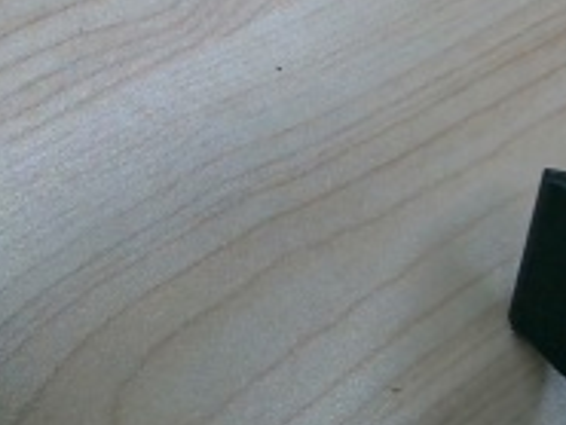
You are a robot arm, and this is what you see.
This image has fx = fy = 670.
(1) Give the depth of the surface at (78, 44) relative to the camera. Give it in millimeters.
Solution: 57 millimeters
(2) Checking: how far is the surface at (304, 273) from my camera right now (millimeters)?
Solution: 54 millimeters
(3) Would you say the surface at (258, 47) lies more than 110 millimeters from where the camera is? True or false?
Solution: False
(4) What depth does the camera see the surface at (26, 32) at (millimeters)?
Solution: 57 millimeters
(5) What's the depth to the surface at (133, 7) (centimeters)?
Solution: 6 centimeters
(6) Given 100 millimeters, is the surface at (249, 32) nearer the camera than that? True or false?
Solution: True
